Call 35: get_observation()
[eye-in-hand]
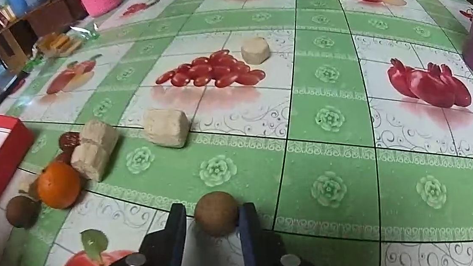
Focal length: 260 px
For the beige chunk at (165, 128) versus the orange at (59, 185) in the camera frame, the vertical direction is up.
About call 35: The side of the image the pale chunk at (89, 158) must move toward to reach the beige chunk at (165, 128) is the right.
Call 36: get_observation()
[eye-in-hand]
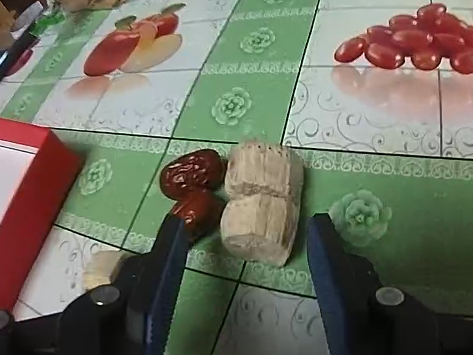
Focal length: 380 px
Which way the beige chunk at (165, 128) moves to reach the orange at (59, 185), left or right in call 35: left.
